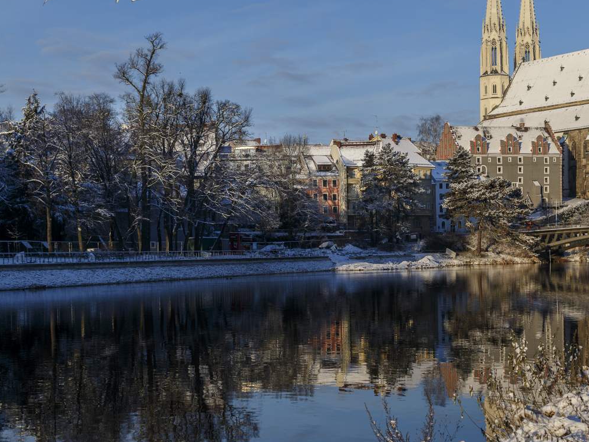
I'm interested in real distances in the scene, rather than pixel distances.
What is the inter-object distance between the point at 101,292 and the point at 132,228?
682 inches

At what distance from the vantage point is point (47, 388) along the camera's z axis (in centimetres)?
1928

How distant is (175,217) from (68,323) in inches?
1113

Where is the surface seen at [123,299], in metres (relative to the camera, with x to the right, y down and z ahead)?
(-8.77, 4.01, 44.25)

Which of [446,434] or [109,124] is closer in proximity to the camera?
[446,434]

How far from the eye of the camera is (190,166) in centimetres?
6019

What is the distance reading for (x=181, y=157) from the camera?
206ft

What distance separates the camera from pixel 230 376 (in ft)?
67.0

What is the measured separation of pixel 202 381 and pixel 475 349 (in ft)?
28.4

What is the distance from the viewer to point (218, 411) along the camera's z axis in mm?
16657

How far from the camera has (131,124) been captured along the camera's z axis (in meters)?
59.9

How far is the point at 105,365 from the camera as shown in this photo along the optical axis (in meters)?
22.3

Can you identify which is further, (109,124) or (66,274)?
(109,124)

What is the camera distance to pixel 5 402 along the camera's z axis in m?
17.9

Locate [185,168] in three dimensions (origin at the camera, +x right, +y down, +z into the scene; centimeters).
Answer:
(-780, -379, 6159)

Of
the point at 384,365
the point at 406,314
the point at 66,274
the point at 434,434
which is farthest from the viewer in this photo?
the point at 66,274

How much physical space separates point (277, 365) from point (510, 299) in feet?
75.5

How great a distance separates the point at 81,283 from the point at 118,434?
38.8m

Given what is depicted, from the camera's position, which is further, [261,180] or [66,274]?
[261,180]

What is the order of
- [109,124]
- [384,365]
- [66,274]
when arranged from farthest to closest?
[109,124], [66,274], [384,365]

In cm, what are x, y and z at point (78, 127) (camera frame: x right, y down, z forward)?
(-1482, -641, 5905)

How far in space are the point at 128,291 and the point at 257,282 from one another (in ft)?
38.0

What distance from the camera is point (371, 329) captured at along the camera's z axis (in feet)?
99.1
